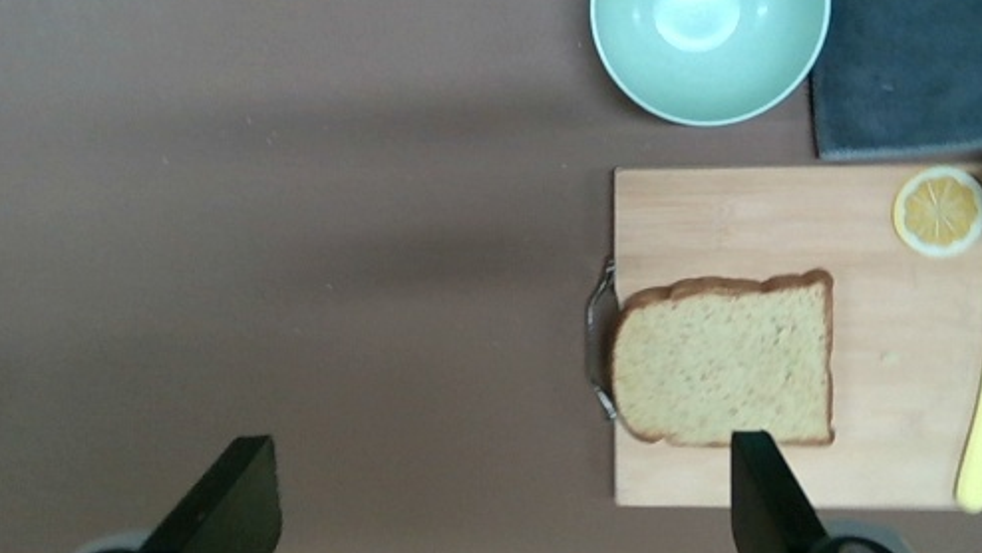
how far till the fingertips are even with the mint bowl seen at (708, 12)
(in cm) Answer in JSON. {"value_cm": 31.9}
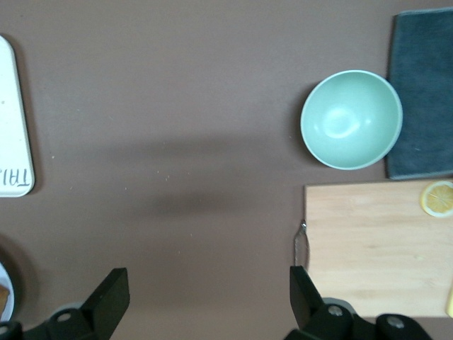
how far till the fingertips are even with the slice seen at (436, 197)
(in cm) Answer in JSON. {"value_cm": 25.2}
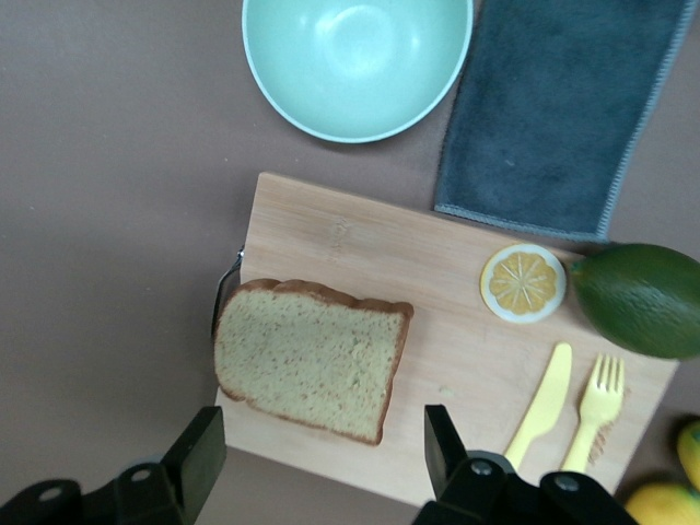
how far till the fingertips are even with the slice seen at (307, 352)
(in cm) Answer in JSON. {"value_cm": 15.8}
